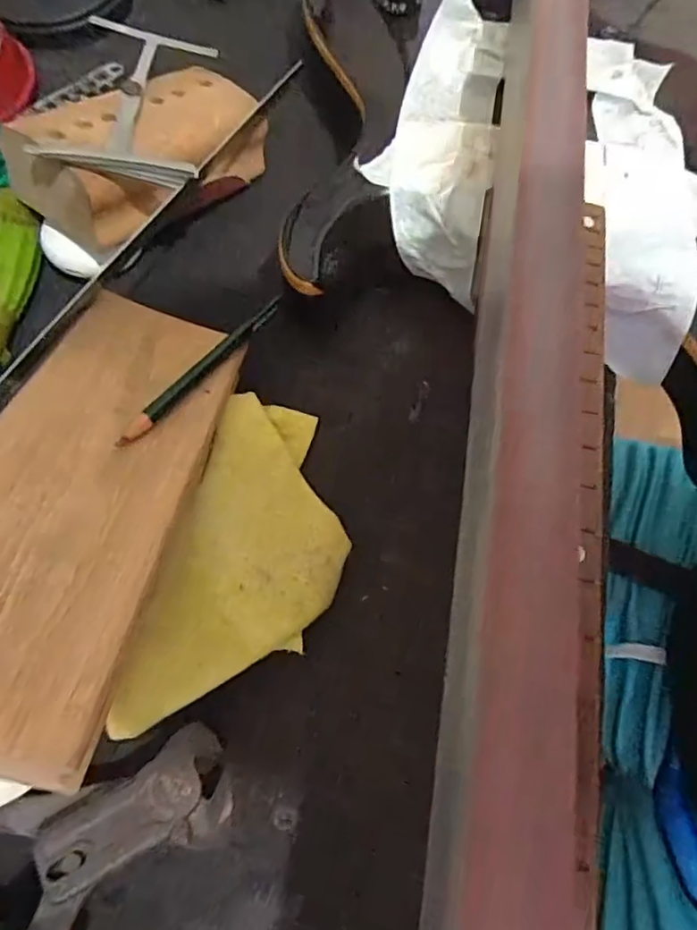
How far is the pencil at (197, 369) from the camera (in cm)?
27.4
